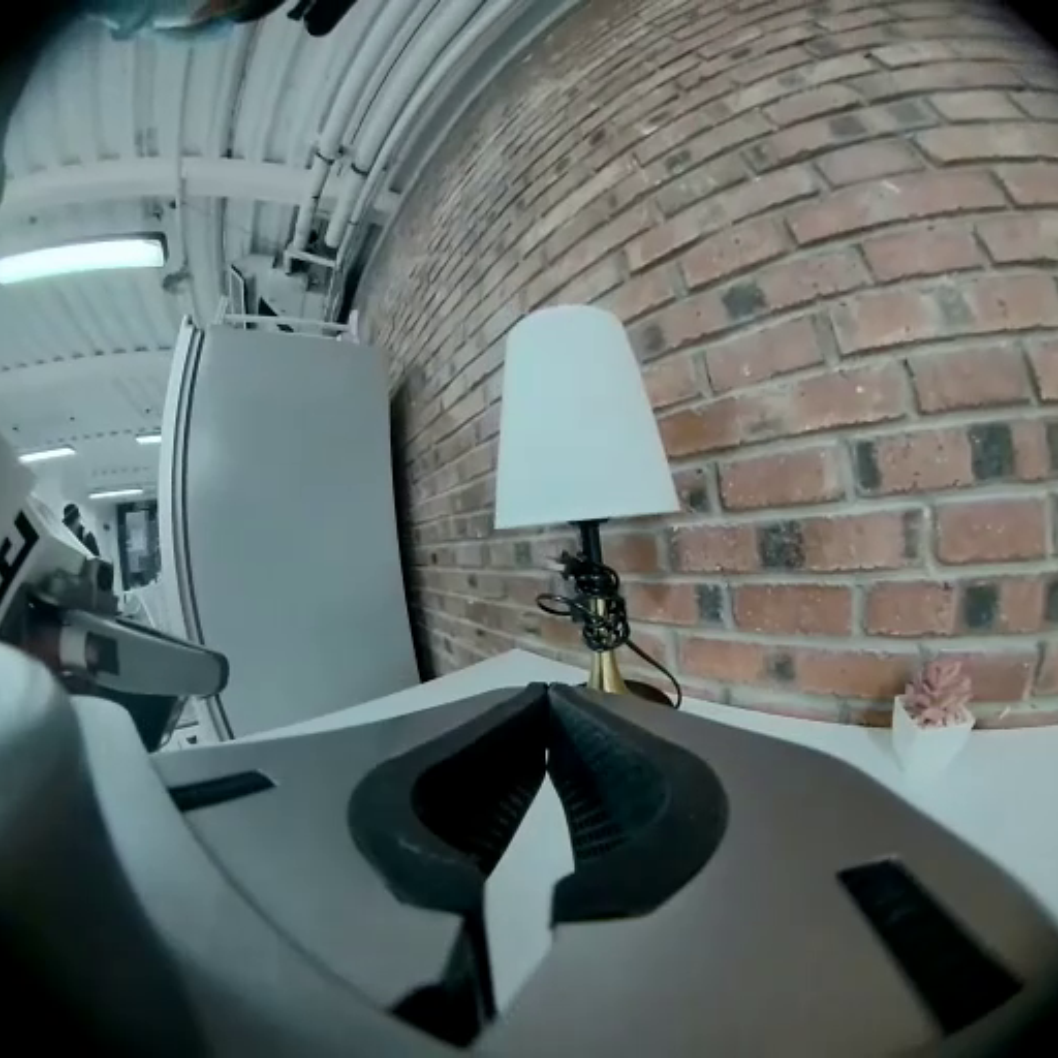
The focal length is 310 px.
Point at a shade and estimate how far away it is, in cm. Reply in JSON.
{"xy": [579, 443], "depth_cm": 20.8}
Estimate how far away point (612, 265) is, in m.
0.32
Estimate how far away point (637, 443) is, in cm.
21.0
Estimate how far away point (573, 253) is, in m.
0.36
